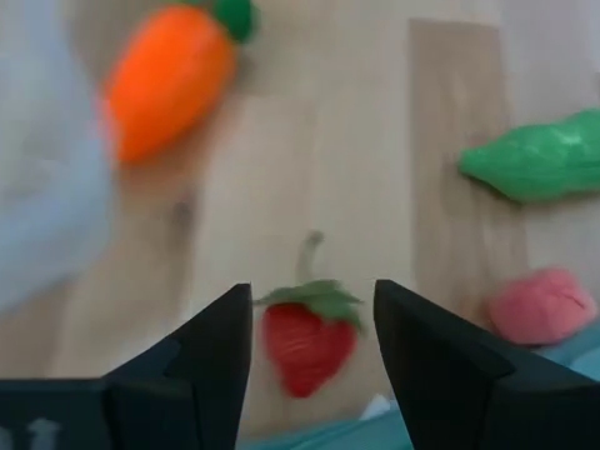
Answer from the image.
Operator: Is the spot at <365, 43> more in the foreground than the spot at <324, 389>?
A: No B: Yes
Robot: A
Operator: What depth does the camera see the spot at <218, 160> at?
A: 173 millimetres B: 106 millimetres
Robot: A
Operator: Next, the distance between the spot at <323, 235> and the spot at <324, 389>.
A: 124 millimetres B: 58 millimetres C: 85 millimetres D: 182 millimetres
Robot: B
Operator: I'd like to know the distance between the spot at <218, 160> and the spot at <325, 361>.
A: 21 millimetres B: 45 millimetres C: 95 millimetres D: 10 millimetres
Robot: C
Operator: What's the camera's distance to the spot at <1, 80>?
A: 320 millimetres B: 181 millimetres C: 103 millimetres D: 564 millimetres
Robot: B
